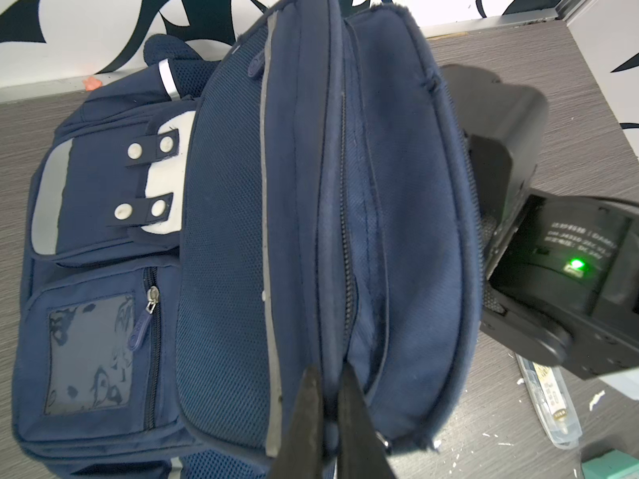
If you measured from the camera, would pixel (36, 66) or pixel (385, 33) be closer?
pixel (385, 33)

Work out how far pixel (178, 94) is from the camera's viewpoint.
11.2 in

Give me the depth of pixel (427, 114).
3.6 in

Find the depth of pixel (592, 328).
4.3 in

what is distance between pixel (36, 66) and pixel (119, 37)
4.5 in

